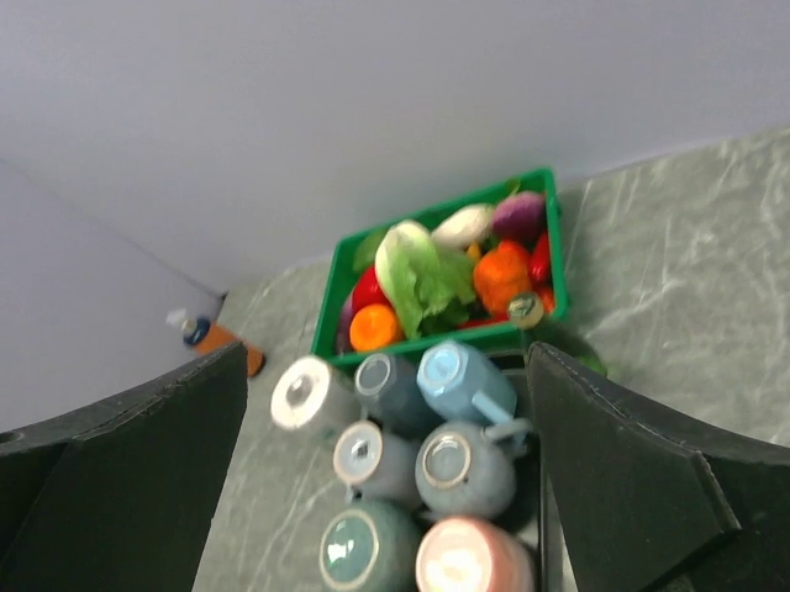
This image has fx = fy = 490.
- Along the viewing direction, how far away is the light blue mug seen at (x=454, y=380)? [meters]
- Roughly 0.490 meters
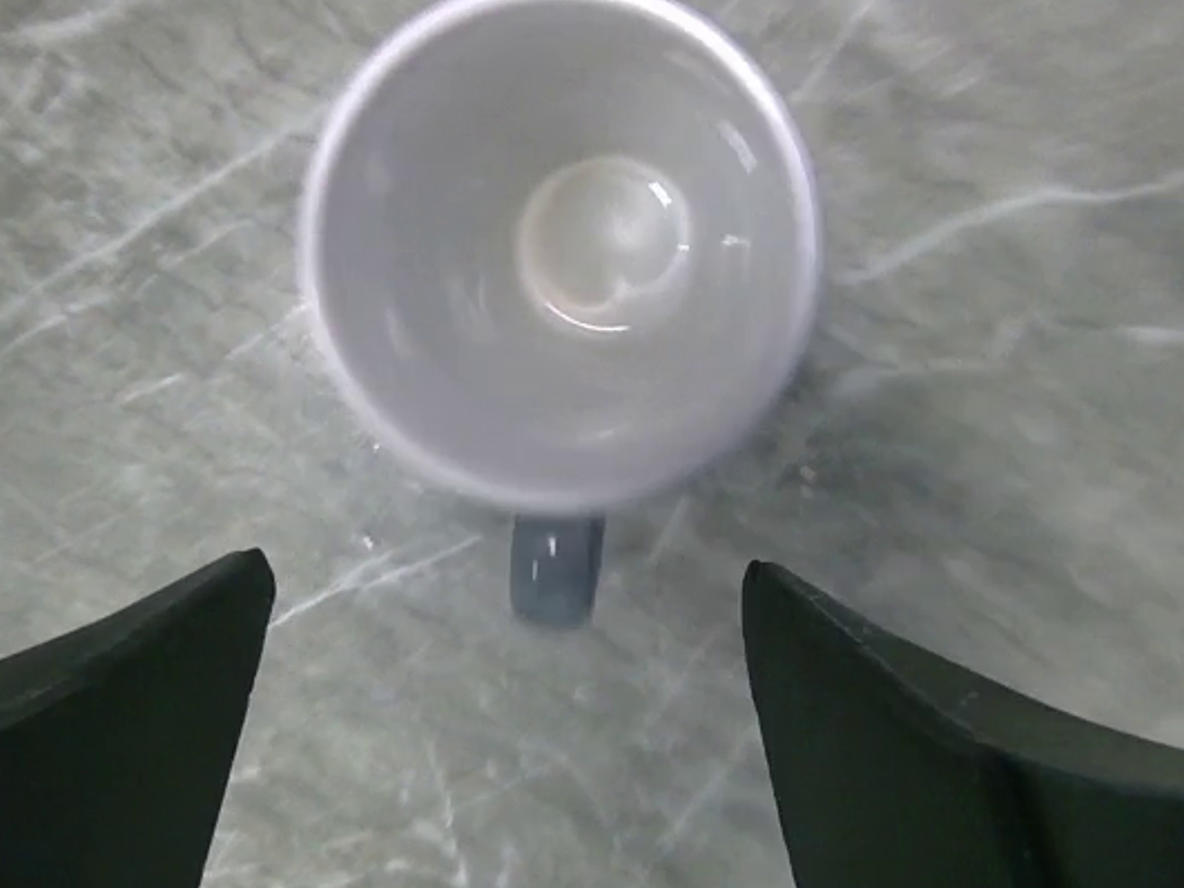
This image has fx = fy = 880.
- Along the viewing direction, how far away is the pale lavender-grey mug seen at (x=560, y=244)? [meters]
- Roughly 0.199 meters
